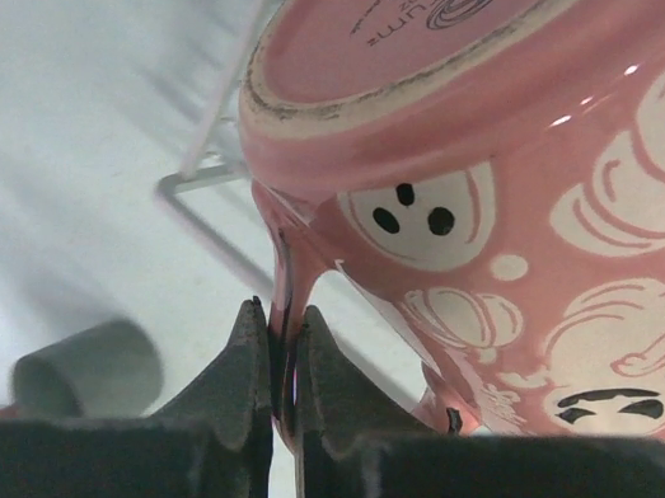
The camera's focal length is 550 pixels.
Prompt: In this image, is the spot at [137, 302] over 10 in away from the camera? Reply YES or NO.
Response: YES.

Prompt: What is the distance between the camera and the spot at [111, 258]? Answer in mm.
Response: About 451 mm.

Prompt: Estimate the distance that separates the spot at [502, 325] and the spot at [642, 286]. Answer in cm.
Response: About 2.3 cm.

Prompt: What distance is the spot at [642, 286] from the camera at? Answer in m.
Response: About 0.095 m.

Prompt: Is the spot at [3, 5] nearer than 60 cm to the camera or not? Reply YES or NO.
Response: YES.

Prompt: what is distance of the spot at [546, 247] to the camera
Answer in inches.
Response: About 3.5 in.

